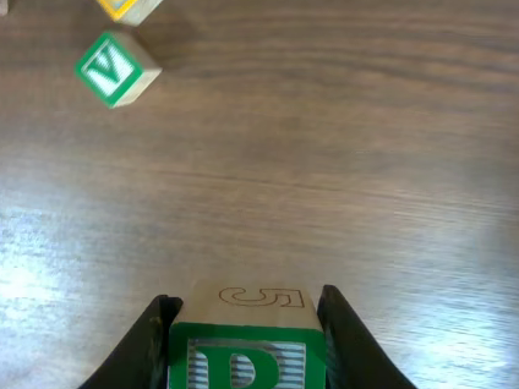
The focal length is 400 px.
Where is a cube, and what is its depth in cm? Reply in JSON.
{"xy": [246, 335], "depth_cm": 7.4}
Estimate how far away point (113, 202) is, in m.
0.271
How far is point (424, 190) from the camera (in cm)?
23.9
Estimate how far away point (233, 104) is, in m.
0.241
